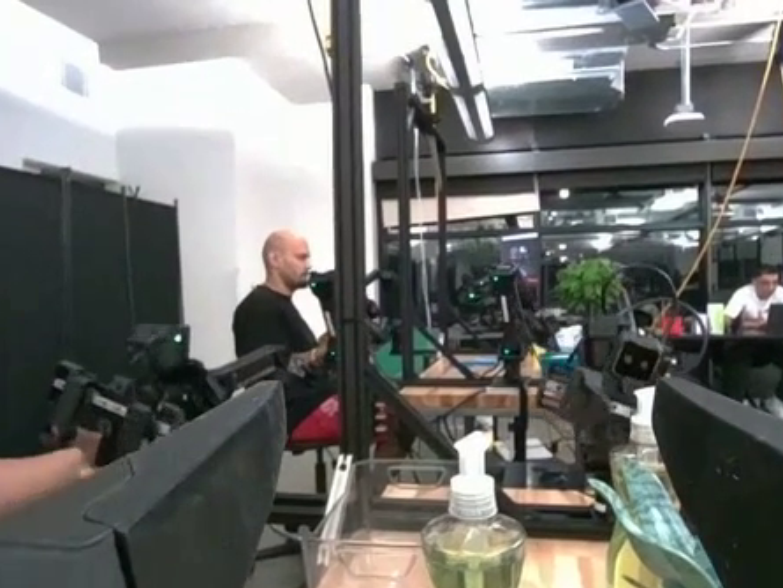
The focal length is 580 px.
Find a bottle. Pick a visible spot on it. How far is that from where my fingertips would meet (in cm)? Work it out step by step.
Where the fingertips would meet: at (484, 411), depth ≈ 10.9 cm
Bottle: at (474, 539), depth ≈ 33.2 cm
Ahead = object depth − fingertip depth = 33.2 − 10.9 = 22.3 cm
Right of the fingertips ≈ 1.6 cm
Down from the fingertips ≈ 11.2 cm
Distance = √(ahead² + right² + down²) = √(22.3² + 1.6² + 11.2²) = 25.0 cm
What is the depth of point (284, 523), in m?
0.867
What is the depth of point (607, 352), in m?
0.659
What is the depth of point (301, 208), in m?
4.008
